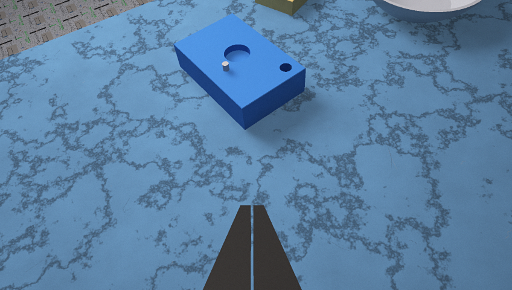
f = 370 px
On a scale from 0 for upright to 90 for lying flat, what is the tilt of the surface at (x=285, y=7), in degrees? 0
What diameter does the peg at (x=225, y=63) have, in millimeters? 6
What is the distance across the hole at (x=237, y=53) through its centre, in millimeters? 27
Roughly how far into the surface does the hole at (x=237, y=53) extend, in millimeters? 8
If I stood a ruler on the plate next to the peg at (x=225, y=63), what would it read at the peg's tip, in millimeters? 8
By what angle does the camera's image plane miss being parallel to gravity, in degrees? 54
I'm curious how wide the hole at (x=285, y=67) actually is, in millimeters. 12
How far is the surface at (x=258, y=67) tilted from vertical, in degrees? 90
